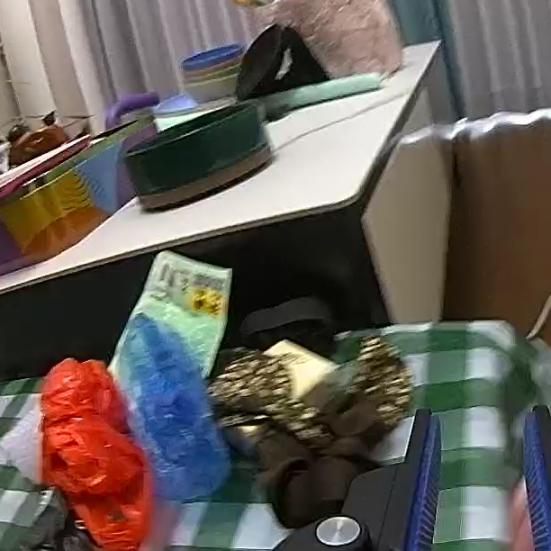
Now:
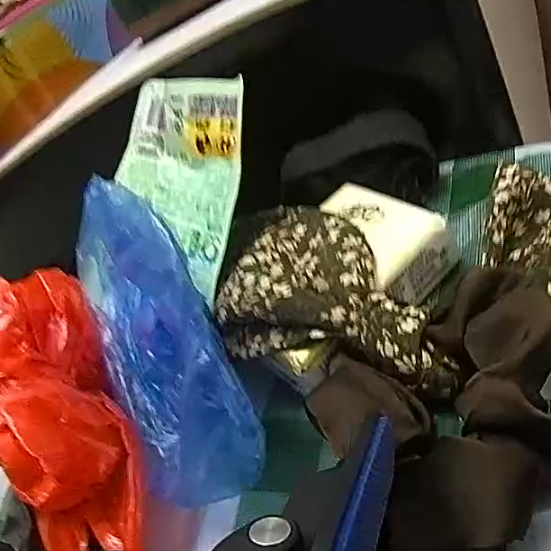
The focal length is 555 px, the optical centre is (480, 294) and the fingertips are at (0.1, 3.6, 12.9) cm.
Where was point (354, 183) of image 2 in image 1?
[287, 339]
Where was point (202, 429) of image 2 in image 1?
[192, 463]
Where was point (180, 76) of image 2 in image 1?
[186, 256]
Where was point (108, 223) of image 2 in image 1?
[154, 342]
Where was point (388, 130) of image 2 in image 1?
[309, 311]
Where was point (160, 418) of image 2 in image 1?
[163, 455]
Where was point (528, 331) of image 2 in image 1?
[366, 421]
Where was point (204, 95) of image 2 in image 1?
[204, 275]
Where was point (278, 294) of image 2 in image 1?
[240, 395]
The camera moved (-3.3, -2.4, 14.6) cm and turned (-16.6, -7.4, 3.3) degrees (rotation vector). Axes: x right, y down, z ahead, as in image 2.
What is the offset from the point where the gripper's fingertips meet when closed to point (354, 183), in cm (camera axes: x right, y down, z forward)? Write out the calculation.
In image 1: (287, 339)
Lens distortion: small
Without the rotation = (287, 339) rotated by (16.6, 7.4, -3.3) degrees = (361, 186)
Shift in x = 361 - 354 = 7 px, too small to triangulate
Estimated depth: about 21.0 cm
Right of the camera: about -4.9 cm
Down from the camera: about -4.4 cm
From the fingertips = (right, down, depth) - fingertips = (-4.9, -4.4, 21.0) - (0.1, 3.6, 12.9) = (-5.0, -8.0, 8.1) cm
Would closing now pinch that exact spot? no
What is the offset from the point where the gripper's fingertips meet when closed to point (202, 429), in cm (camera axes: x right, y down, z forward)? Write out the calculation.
In image 1: (192, 463)
Lens distortion: too large to triangulate
Estimated depth: about 13.4 cm
Right of the camera: about -7.6 cm
Down from the camera: about 3.7 cm
From the fingertips = (right, down, depth) - fingertips = (-7.6, 3.7, 13.4) - (0.1, 3.6, 12.9) = (-7.7, 0.1, 0.5) cm
Would closing now pinch that exact spot? no
